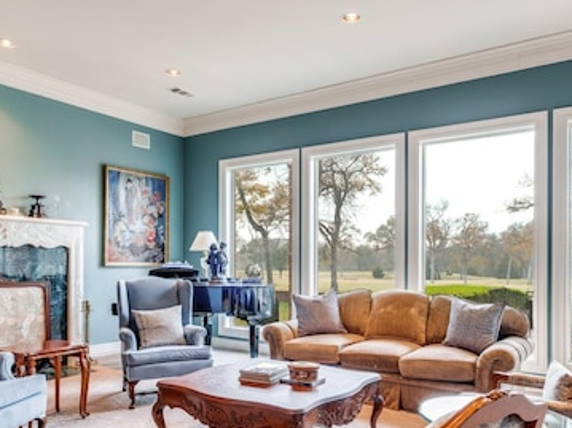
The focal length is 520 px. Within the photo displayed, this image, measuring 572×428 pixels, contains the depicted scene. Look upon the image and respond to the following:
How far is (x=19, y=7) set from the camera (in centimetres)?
442

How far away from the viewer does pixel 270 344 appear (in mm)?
4906

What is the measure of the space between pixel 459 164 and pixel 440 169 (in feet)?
0.67

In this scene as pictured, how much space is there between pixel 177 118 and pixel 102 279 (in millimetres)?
2622

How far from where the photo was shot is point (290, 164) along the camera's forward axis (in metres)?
6.79

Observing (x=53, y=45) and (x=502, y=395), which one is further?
(x=53, y=45)

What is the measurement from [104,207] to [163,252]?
3.62 feet

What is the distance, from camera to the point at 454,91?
219 inches

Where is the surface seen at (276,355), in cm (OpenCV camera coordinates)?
(-9, 136, 484)

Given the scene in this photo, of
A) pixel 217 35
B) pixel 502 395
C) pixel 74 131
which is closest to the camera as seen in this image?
pixel 502 395

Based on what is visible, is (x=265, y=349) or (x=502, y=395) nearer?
(x=502, y=395)

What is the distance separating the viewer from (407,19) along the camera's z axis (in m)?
4.60

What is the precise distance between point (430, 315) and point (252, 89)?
3.45 meters

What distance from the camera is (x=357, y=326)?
5.15 meters

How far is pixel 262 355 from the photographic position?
6.64 meters

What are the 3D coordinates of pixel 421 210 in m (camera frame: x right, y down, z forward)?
(1.48, -0.02, 5.68)

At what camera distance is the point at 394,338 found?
15.8 ft

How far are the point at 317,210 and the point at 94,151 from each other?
2.92 meters

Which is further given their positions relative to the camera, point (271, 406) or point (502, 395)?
point (271, 406)

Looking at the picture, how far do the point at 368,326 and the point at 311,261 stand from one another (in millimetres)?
1601

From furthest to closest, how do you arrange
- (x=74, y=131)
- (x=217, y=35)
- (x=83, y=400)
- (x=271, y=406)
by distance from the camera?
1. (x=74, y=131)
2. (x=217, y=35)
3. (x=83, y=400)
4. (x=271, y=406)

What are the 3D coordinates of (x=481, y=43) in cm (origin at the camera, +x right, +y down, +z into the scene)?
(185, -159, 507)

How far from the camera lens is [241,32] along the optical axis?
4.87m
